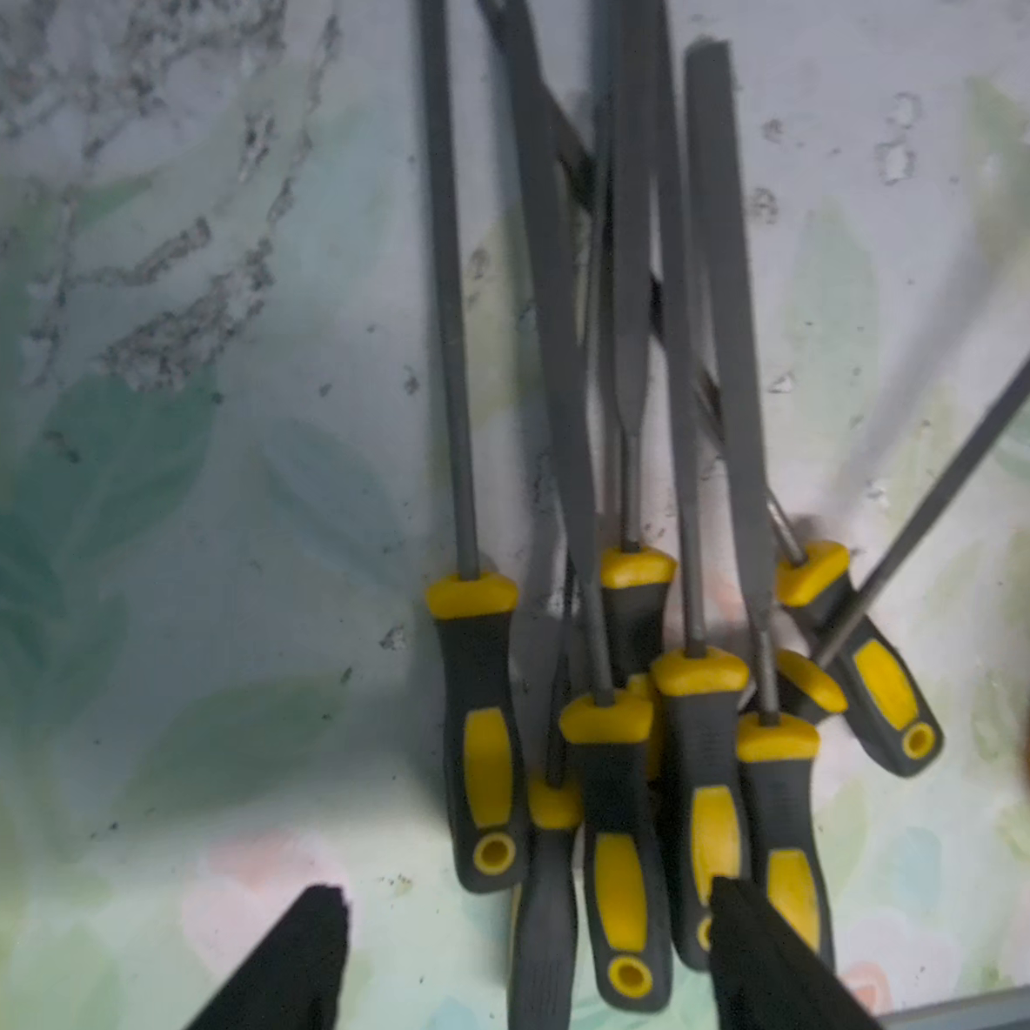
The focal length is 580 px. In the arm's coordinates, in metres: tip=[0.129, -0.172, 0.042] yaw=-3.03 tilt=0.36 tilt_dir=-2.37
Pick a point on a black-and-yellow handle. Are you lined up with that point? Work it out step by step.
Black-and-yellow handle: at (471, 606)
Spot straight below the gripper: (503, 805)
Offset right in the image ≈ -0.004 m
Offset up in the image ≈ 0.037 m
Image right, in the arm's axes = (cos(yaw), sin(yaw)) = (cos(-3.03), sin(-3.03)) = (-0.994, -0.111)
Image up, in the arm's axes = (-sin(yaw), cos(yaw)) = (0.111, -0.994)
Move = offset right · image right + offset up · image up = -0.004 · (-0.994, -0.111) + 0.037 · (0.111, -0.994) = (0.008, -0.036) m
New position = tip + move = (0.129, -0.172) + (0.008, -0.036) = (0.137, -0.208) m
Length of the move = √(0.008² + (-0.036)²) = 0.037 m
Lined up (within 0.02 m)? 0.037 ≥ 0.02, so no
